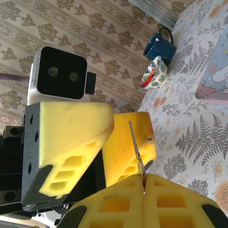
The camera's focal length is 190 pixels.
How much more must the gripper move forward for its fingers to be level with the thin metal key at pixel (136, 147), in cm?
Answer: 1.7cm
